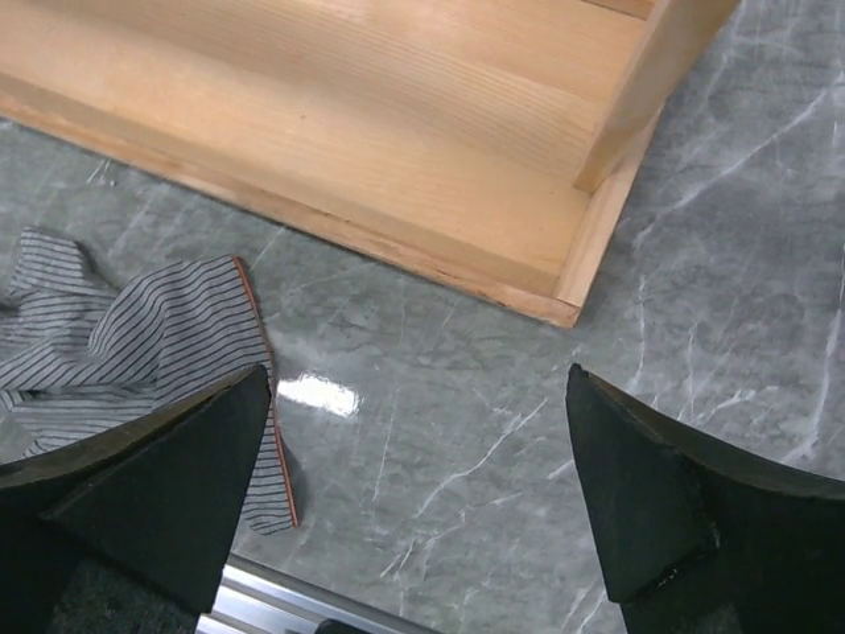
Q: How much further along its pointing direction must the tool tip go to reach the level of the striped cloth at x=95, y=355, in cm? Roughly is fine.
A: around 16 centimeters
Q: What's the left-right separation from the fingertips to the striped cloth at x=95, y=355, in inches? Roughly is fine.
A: 11 inches left
